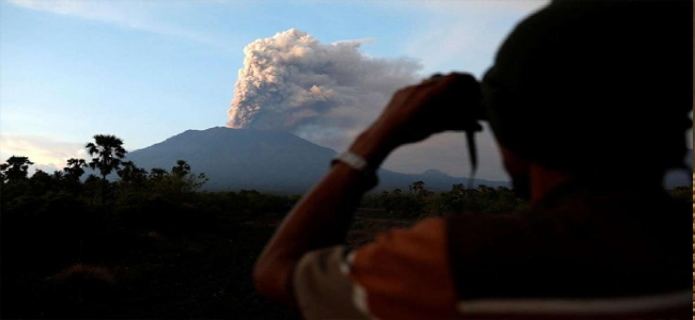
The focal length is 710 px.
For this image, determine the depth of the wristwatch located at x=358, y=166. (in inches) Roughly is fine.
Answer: Approximately 38 in.
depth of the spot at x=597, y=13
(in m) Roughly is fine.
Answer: Approximately 0.84 m.
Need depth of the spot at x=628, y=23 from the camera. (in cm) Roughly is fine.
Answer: Approximately 83 cm.
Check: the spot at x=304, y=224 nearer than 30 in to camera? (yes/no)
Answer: No.
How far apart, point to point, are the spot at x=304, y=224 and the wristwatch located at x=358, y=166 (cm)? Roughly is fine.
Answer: Approximately 11 cm.
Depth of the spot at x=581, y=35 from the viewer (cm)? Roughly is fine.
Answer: Approximately 84 cm.
